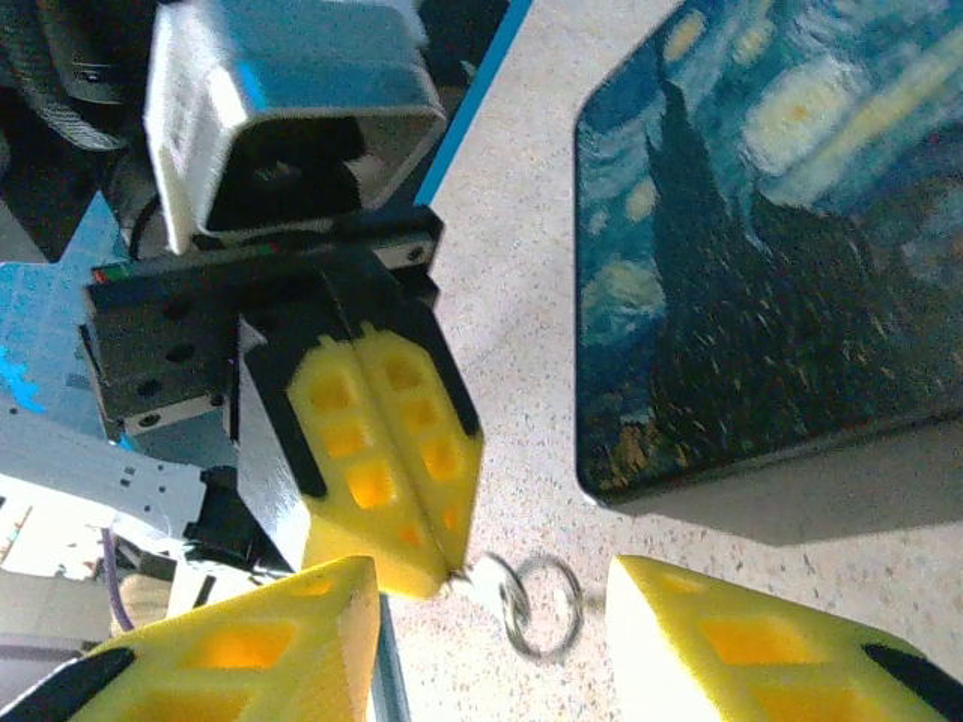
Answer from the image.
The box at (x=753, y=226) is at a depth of 15.3 centimeters.
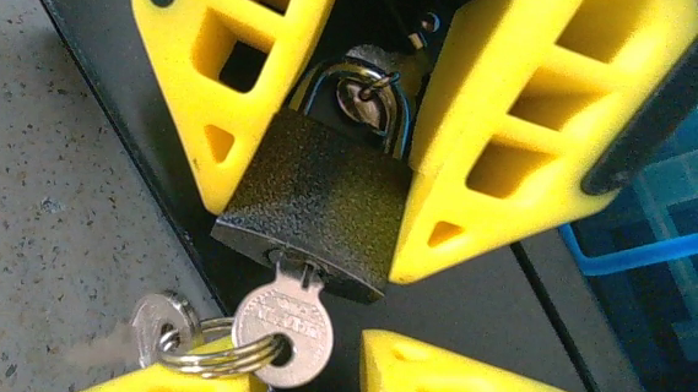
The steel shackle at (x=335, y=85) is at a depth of 10.2 centimeters.
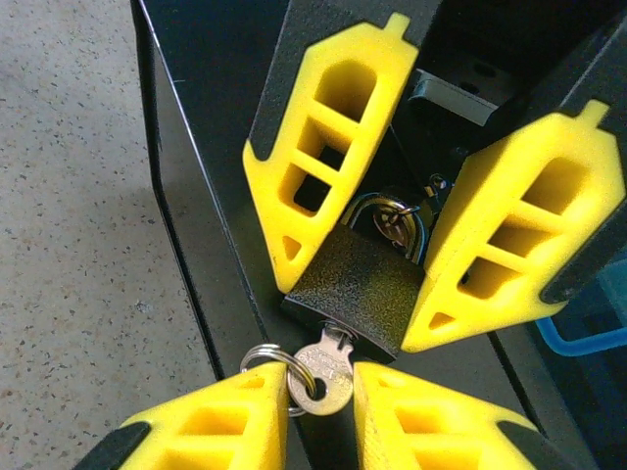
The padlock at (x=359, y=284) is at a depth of 9.6 centimeters.
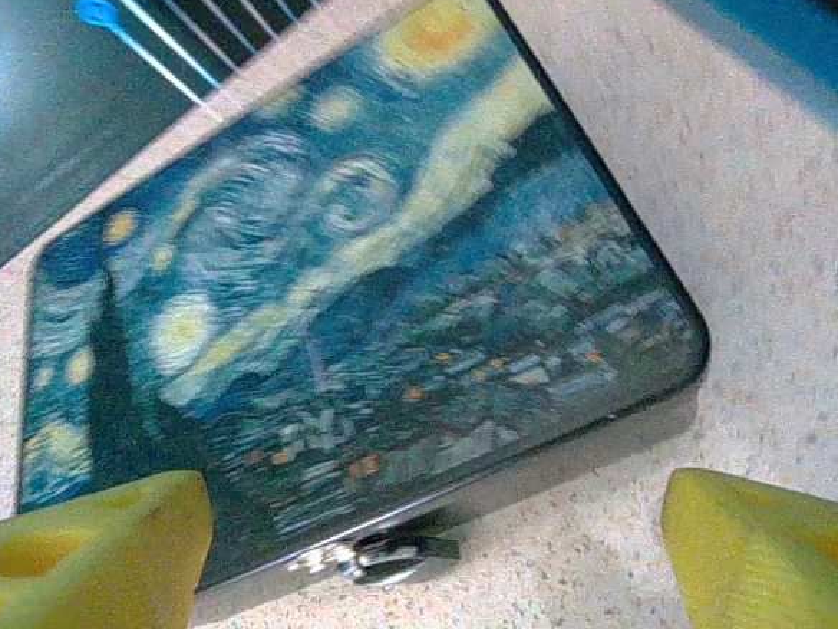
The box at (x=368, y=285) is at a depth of 18.0 centimeters.
